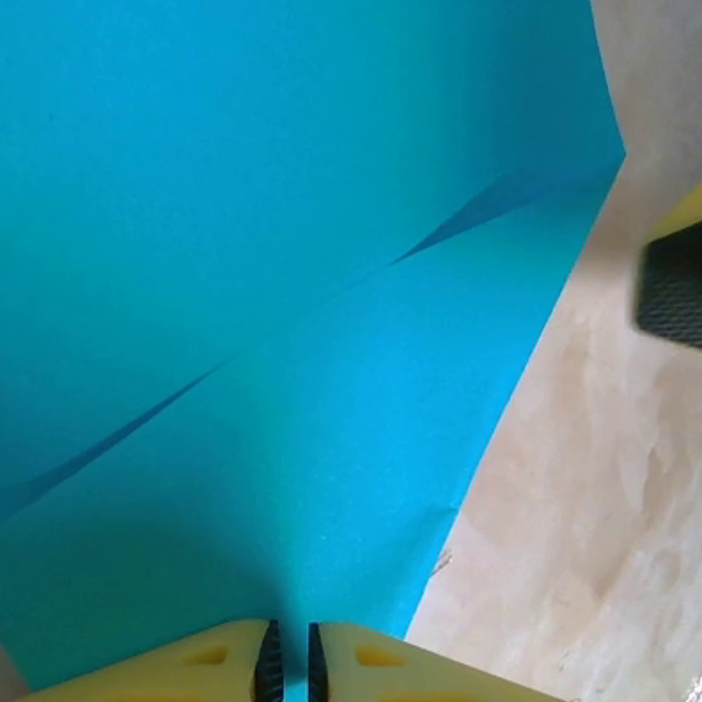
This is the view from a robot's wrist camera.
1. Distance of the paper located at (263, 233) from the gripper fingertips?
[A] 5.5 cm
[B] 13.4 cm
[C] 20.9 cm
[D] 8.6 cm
A
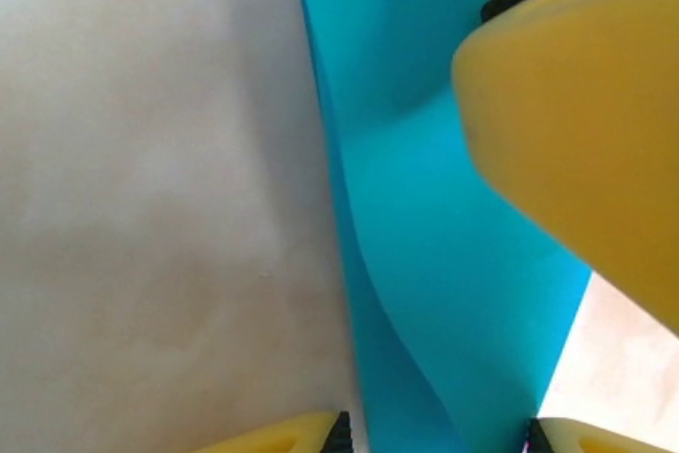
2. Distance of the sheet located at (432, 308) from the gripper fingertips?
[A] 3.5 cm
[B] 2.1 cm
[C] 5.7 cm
B
